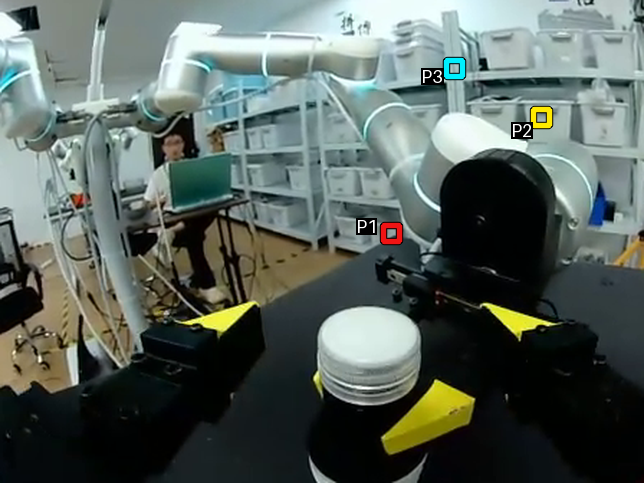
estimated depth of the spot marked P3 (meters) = 1.41
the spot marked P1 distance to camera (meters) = 2.04
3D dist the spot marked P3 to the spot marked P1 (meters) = 1.16
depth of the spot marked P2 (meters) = 1.14
